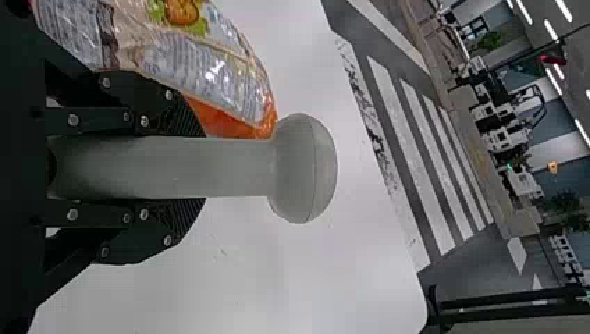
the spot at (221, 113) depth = 0.25 meters.
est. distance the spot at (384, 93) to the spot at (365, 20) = 1.28 meters.
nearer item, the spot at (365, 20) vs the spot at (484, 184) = The spot at (365, 20).
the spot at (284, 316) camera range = 0.29 meters.
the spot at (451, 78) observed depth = 6.51 meters.
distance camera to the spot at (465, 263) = 3.25 meters.
